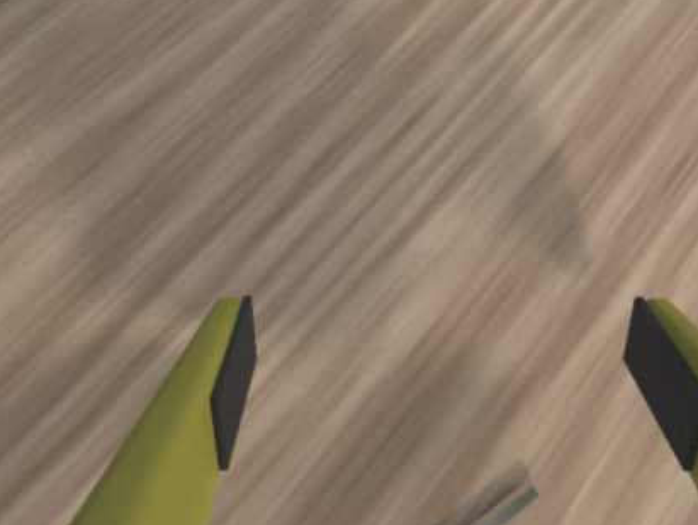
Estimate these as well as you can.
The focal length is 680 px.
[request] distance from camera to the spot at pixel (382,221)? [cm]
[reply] 17.8cm.
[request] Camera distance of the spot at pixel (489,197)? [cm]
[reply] 18.3cm.
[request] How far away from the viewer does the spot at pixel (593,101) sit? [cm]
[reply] 19.5cm.
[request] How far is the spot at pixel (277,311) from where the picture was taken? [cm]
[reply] 16.8cm.
